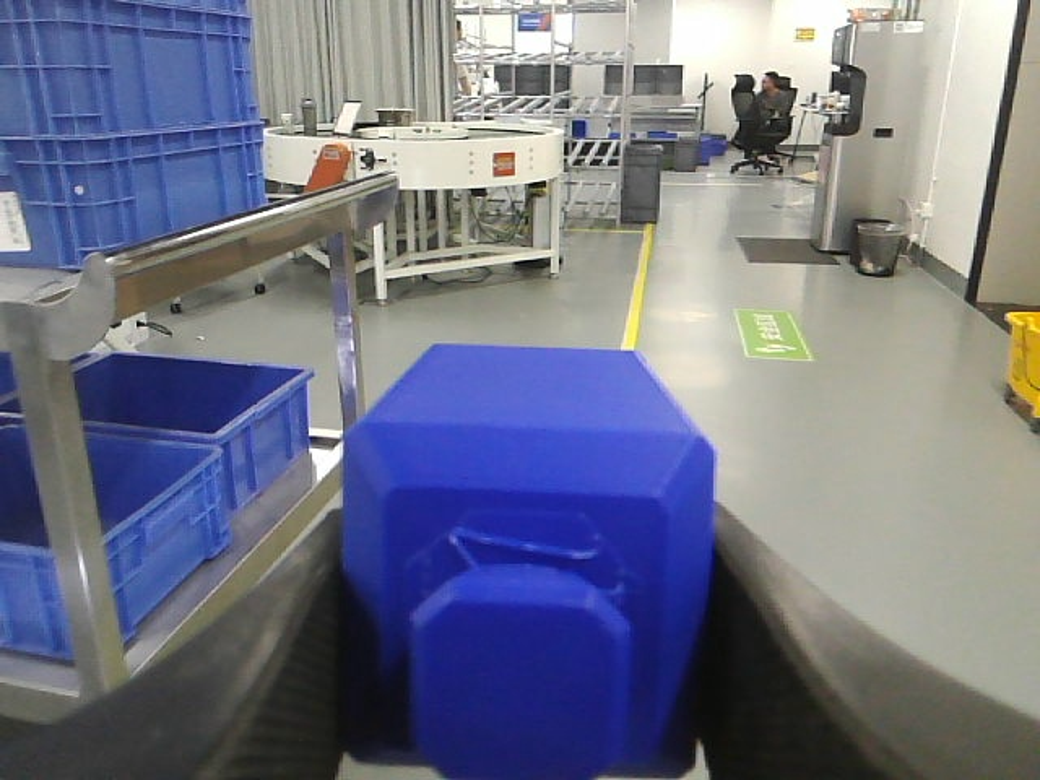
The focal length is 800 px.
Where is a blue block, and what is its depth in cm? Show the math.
Position in the image: (507, 467)
Endpoints: (343, 559), (708, 568)
Size in pixels = √((708 − 343)² + (568 − 559)²) = 365 px
Actual size ≈ 4.4 cm
Depth = focal length × actual size / size in pixels = 800 × 4.4 / 365 = 9.6 cm
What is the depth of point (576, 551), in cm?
8.8
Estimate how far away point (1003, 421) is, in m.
2.809
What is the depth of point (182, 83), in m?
1.118
